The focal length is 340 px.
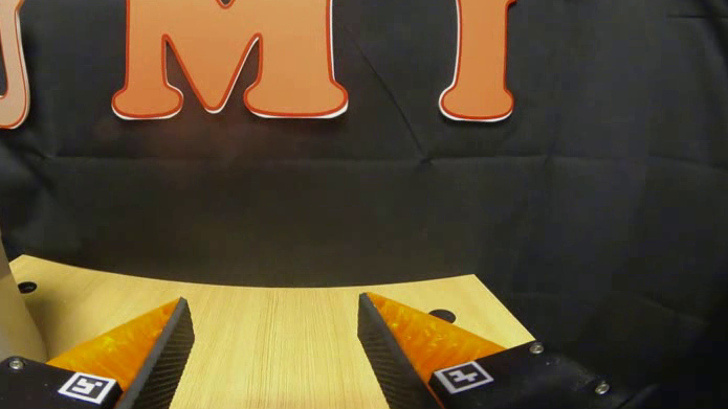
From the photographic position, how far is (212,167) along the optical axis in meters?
0.458

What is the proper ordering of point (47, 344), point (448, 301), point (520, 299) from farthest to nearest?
1. point (520, 299)
2. point (448, 301)
3. point (47, 344)

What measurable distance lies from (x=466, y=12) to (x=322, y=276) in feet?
1.852

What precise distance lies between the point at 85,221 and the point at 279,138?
1.336 feet

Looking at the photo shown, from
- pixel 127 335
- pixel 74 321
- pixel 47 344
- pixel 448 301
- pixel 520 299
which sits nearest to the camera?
pixel 127 335

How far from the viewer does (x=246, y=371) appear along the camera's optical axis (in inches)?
15.58

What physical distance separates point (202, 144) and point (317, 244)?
10.50 inches

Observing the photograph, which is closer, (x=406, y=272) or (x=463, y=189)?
(x=463, y=189)

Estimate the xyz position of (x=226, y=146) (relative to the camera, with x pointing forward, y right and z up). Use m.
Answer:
(0.447, -0.197, 0.094)

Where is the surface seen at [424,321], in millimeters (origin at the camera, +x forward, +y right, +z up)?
(127, 27, -53)

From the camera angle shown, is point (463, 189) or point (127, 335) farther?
point (463, 189)

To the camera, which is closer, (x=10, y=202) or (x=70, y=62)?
(x=70, y=62)

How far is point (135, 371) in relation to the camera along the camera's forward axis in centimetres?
7.5

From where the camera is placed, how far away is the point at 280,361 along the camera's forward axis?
1.410 feet

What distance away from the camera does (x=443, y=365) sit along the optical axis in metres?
0.096

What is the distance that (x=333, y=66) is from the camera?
0.424m

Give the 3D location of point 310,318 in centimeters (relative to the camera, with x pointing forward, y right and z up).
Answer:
(53.6, -7.7, -22.0)

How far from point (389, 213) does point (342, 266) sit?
0.458ft

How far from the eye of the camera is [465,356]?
0.100 meters

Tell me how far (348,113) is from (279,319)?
0.388m

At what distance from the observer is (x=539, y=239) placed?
2.230 feet

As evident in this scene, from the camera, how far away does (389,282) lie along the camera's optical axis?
25.51 inches

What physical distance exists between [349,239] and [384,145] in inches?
7.44
